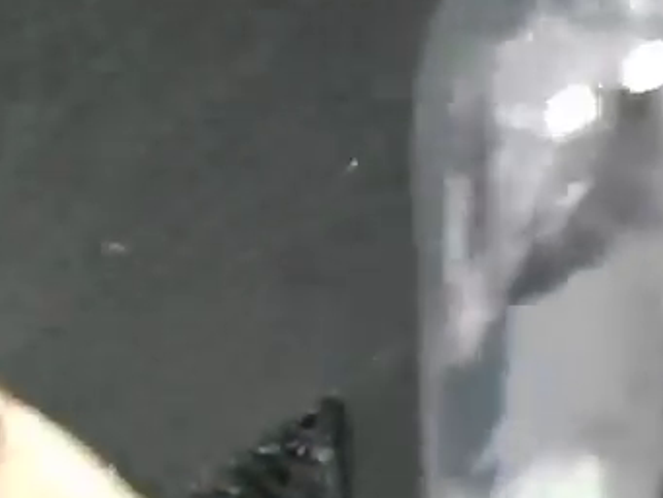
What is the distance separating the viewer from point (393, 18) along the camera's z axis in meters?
0.128

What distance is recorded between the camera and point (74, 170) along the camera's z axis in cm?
15.6

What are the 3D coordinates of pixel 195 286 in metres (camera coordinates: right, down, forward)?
(-0.024, 0.007, 0.159)

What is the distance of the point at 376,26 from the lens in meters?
0.130

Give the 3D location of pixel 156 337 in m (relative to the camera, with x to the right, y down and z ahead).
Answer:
(-0.032, 0.016, 0.167)

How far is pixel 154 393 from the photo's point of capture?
173 millimetres

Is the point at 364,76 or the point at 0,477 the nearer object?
the point at 364,76

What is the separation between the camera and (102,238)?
0.527 ft

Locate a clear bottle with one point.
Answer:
[638,302]

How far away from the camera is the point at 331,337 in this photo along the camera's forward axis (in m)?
0.155

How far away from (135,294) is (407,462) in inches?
2.29

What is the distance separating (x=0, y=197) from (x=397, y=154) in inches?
2.84

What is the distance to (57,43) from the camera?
0.147 m

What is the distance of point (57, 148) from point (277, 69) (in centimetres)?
4.2

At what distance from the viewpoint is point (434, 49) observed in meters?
0.127

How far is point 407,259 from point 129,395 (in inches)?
2.58
